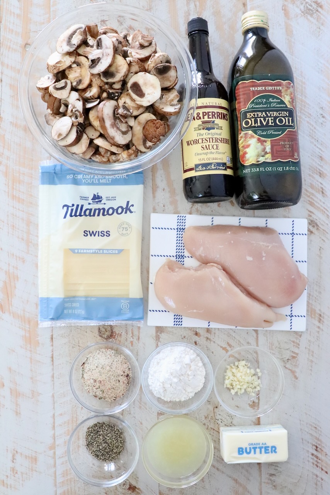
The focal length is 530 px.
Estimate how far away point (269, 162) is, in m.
0.651
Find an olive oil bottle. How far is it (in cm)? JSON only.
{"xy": [262, 120], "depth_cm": 65.0}
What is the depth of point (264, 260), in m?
0.701
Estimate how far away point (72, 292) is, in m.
0.710
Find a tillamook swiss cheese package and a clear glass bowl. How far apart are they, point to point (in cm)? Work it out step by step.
Tillamook swiss cheese package: pixel (89, 247), depth ≈ 70.9 cm
Clear glass bowl: pixel (180, 403), depth ≈ 70.9 cm
Offset across the image ≈ 24.1 cm
Depth offset = 70.9 - 70.9 = 0.0 cm
Distance = √(offset across the image² + depth offset²) = √(24.1² + 0.0²) = 24.1 cm
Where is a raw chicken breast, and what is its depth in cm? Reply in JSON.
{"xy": [209, 296], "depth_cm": 70.0}
